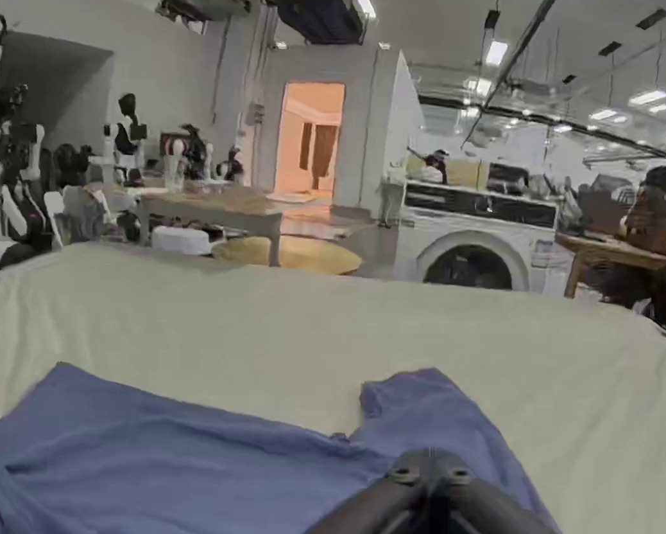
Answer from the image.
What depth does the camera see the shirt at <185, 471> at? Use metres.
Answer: 0.319 metres
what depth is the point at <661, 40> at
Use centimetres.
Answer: 372.7 centimetres
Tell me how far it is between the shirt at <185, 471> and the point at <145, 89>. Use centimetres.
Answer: 568.1 centimetres
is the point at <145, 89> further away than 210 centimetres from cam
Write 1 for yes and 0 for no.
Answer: 1
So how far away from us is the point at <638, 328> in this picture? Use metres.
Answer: 0.718 metres
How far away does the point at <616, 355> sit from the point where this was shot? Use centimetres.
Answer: 56.5 centimetres
